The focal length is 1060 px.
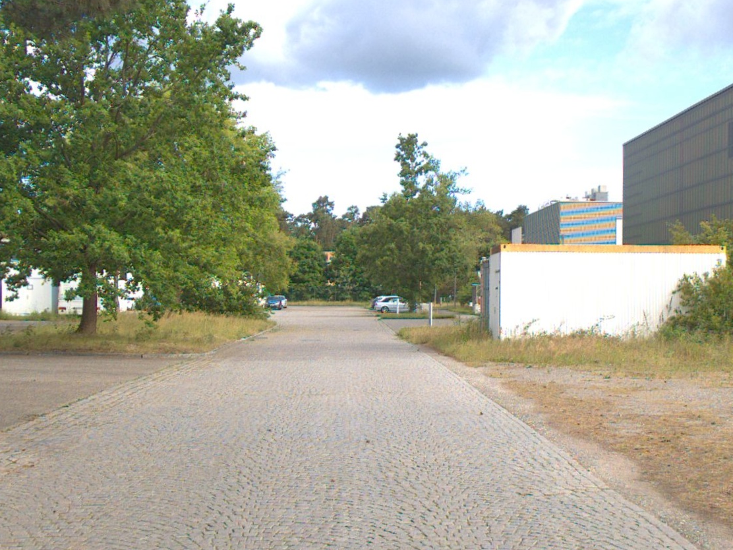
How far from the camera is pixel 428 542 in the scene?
6568 millimetres

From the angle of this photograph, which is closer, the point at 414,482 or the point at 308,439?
the point at 414,482

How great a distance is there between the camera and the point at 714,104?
163ft

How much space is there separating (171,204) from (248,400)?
11.9 meters

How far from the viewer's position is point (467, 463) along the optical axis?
976 centimetres

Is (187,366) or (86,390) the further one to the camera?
(187,366)

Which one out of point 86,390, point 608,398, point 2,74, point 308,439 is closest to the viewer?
point 308,439

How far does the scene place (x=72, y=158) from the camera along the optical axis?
29118mm

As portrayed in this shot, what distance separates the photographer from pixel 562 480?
8987 millimetres

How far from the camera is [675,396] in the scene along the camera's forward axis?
1616cm

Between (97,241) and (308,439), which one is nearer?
(308,439)

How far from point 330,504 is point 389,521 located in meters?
0.75

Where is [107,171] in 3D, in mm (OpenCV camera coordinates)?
(-7011, -2687, 28945)

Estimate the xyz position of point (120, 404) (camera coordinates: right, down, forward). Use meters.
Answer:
(-3.60, 1.81, 15.57)

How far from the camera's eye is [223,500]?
8011 millimetres

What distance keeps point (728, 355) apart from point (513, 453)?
1562 cm

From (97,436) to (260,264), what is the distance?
42.1 meters

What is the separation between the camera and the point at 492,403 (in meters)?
15.1

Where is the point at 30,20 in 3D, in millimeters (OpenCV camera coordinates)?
(-3025, -2185, 9650)

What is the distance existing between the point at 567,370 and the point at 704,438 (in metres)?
9.90

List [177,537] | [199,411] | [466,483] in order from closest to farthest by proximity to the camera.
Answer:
[177,537]
[466,483]
[199,411]

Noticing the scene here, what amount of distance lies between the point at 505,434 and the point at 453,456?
1.49 meters

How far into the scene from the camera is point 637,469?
954cm
